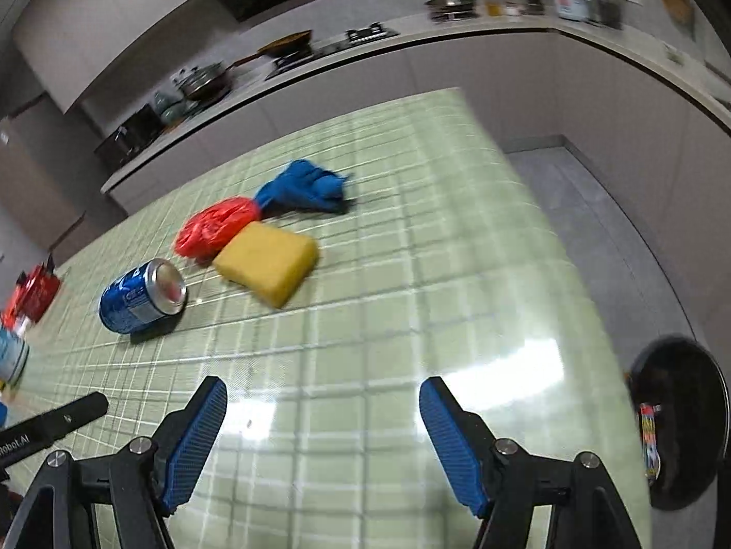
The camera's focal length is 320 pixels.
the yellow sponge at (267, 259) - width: 63 millimetres
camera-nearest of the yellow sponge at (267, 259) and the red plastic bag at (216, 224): the yellow sponge
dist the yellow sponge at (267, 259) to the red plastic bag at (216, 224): 99 millimetres
